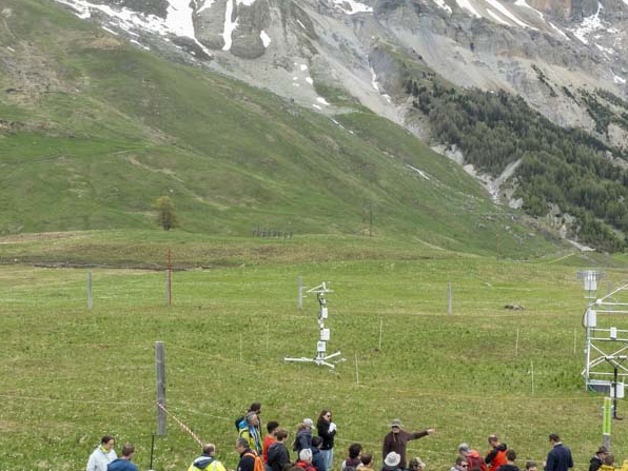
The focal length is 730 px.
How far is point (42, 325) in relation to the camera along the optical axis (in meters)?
45.7

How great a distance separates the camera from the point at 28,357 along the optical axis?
37965 mm

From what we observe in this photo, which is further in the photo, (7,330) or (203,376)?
(7,330)

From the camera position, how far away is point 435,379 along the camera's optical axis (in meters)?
37.0

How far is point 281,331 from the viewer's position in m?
46.7

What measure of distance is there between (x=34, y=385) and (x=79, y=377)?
2.16 metres

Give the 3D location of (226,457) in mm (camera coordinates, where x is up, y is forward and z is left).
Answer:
(-7343, 24169, 2826)

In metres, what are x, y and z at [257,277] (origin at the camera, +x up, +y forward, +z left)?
(-4.29, 73.25, 5.36)

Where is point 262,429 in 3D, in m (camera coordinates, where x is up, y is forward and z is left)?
(-7.15, 26.87, 1.81)

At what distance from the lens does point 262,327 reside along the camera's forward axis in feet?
156

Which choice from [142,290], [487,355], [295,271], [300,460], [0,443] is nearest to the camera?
[300,460]

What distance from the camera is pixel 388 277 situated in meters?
74.6

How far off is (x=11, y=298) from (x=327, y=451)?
1682 inches

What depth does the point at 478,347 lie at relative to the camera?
144ft

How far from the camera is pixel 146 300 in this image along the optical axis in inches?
2278

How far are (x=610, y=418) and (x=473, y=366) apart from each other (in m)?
13.3

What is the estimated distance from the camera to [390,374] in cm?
3782

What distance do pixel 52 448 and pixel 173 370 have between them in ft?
39.7

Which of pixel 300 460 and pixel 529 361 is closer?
pixel 300 460

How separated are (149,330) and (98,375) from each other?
35.9ft

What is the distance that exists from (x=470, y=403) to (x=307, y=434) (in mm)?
13468

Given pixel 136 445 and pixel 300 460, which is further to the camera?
pixel 136 445

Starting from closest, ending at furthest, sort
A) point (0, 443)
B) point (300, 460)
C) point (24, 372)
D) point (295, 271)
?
point (300, 460), point (0, 443), point (24, 372), point (295, 271)
